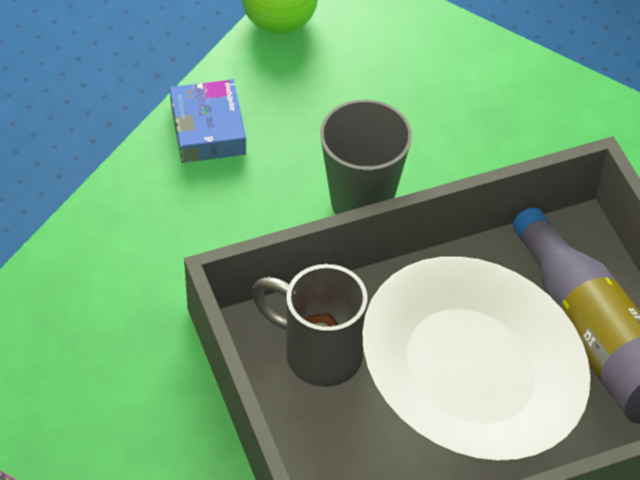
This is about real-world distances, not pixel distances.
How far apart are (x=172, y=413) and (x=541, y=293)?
32.4 centimetres

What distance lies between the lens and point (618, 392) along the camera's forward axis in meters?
1.413

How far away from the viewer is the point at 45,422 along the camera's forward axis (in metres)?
1.460

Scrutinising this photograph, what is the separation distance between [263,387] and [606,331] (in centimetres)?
28.9

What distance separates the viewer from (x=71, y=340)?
1510mm

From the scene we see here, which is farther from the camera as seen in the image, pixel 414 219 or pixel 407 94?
pixel 407 94

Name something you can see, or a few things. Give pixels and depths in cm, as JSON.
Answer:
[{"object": "mug", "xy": [309, 342], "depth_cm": 143.5}, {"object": "bottle", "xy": [589, 308], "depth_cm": 145.6}]

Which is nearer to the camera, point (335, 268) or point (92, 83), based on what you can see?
point (335, 268)

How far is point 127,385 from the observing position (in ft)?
4.867

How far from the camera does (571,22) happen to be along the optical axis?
263.7 cm

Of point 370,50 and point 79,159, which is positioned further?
point 79,159

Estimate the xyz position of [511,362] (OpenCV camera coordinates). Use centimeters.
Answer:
(15.7, 10.0, 144.3)

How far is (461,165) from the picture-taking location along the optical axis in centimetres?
163.6

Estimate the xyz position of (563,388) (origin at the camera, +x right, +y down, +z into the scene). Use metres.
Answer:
(0.198, 0.121, 1.429)

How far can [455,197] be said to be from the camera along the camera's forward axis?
152.7 cm

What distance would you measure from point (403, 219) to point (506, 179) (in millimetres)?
97

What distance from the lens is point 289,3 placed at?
1682 millimetres

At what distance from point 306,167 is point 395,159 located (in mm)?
141
